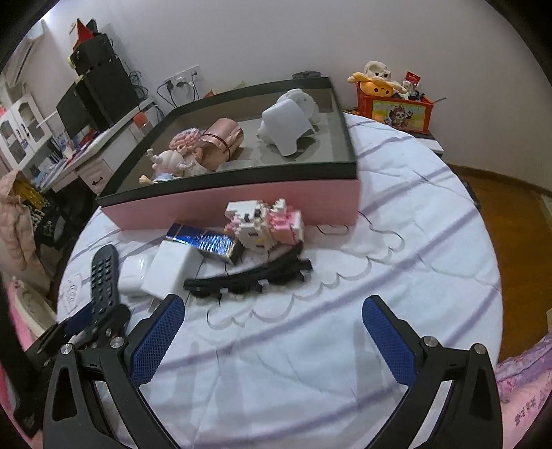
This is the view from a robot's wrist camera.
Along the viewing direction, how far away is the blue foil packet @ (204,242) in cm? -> Maybe 17cm.
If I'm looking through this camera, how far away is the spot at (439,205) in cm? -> Approximately 15cm.
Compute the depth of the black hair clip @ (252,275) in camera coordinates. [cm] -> About 14cm from the camera.
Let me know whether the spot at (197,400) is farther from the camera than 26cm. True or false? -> false
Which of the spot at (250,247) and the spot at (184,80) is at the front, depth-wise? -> The spot at (250,247).
